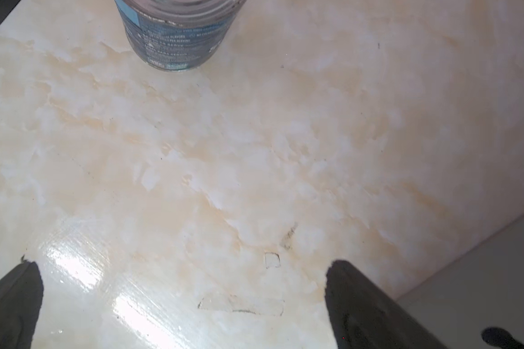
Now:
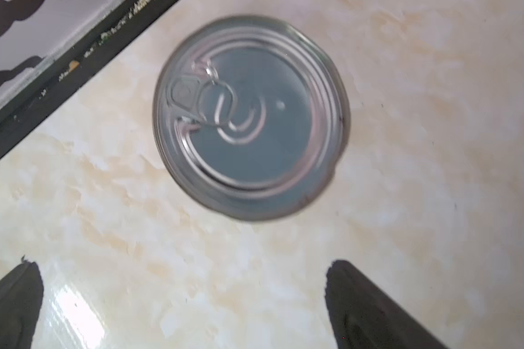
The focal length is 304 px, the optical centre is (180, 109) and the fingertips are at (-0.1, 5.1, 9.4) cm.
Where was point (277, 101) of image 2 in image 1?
out of view
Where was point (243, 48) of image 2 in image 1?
out of view
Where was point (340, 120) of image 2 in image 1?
out of view
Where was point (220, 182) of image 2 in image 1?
[167, 2]
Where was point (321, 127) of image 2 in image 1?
out of view
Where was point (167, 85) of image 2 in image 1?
out of view
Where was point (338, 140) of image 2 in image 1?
out of view
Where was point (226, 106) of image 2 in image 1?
out of view
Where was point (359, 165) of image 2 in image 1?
[297, 21]
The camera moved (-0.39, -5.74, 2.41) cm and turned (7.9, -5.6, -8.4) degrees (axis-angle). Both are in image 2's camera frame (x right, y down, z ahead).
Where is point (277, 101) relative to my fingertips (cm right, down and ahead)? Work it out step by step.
In image 1: out of view, so can't triangulate
Depth by eye ≈ 13.6 cm
Right of the camera = (x − centre x) × depth / focal length = (277 − 180) × 13.6 / 304 = 4.3 cm
Down from the camera = (y − centre y) × depth / focal length = (101 − 109) × 13.6 / 304 = -0.4 cm
Offset = (right, down, depth) − fingertips = (4.3, -0.4, 13.6) − (-0.1, 5.1, 9.4) = (4.4, -5.5, 4.2) cm
Between the fingers? no
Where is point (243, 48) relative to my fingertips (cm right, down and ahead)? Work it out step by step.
In image 1: out of view, so can't triangulate
Depth by eye ≈ 13.8 cm
Right of the camera ≈ 2.9 cm
Down from the camera ≈ -2.6 cm
Offset = (right, down, depth) − fingertips = (2.9, -2.6, 13.8) − (-0.1, 5.1, 9.4) = (3.0, -7.7, 4.4) cm
Between the fingers? no
